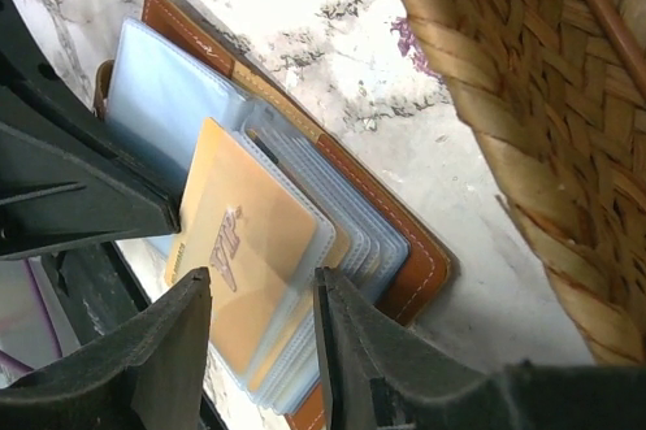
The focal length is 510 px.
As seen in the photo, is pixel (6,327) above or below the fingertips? below
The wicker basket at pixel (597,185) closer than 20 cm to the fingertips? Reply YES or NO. YES
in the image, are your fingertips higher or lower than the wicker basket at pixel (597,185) lower
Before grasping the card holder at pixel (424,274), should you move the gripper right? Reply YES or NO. YES
